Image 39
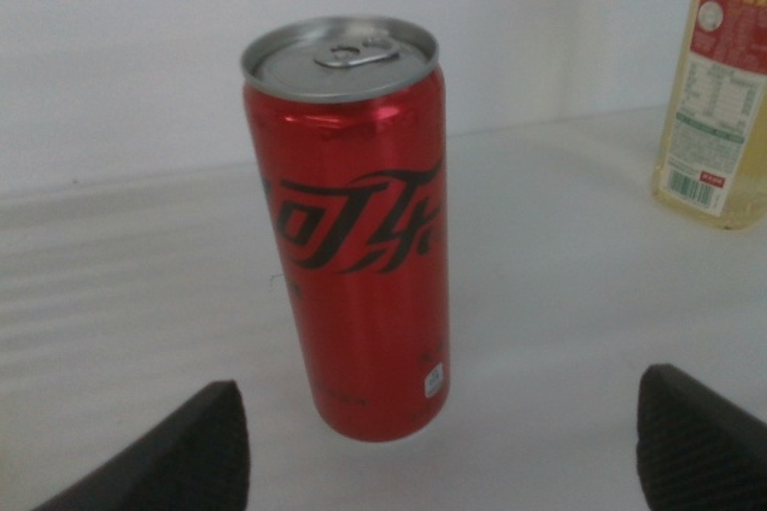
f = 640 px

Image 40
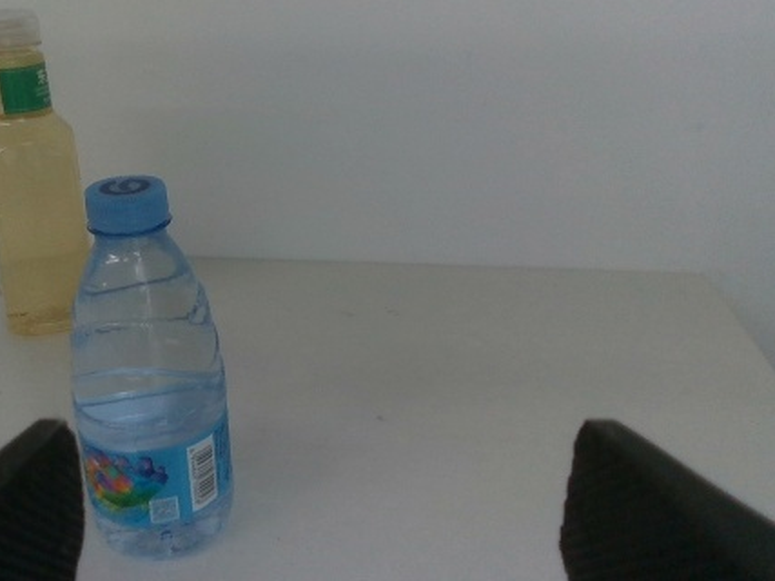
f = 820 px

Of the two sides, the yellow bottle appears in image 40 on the left.
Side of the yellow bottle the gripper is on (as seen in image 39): left
